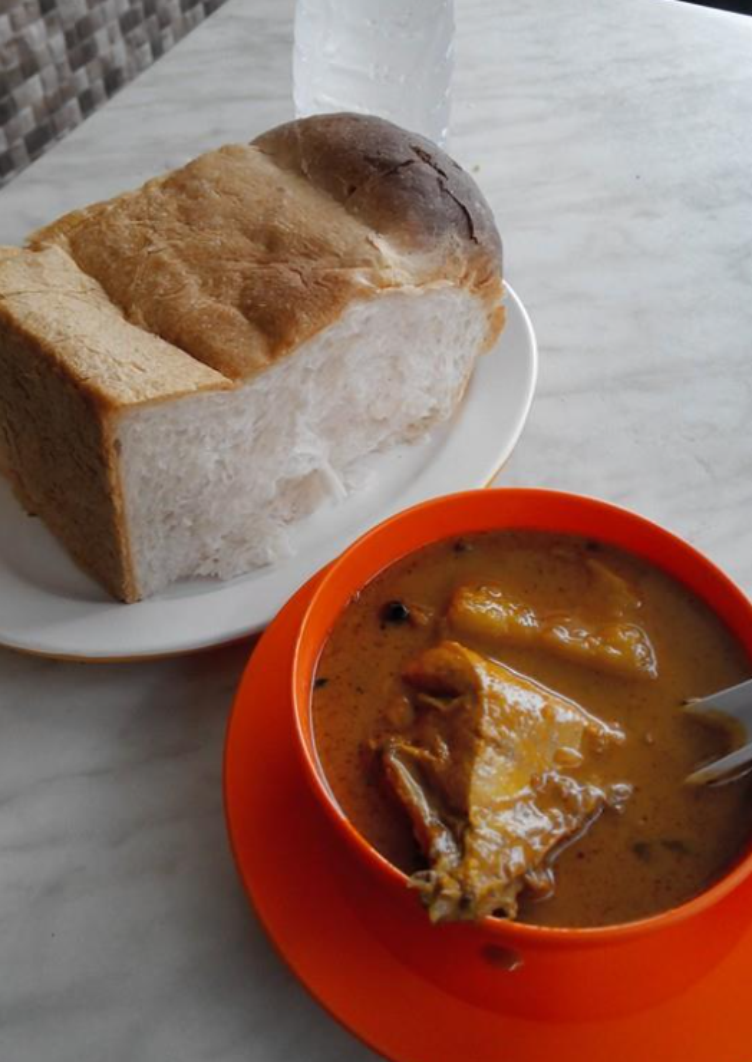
Operator: distance from camera to the bread loaf top at x=276, y=243 (mm)? No need to be exact.
Robot: Somewhere near 568 mm.
Operator: Determine whether the curry at x=531, y=729 is wider than 200 mm. Reply YES or NO.
Robot: NO
Operator: Give me a length estimate for the bread loaf top at x=276, y=243. Report lengths in mm. No need to be exact.
Robot: Somewhere around 171 mm.
Operator: I'd like to know the width of the piece of bone in curry at x=492, y=779. Report lengths in mm. No need to be exact.
Robot: I'd put it at 59 mm.
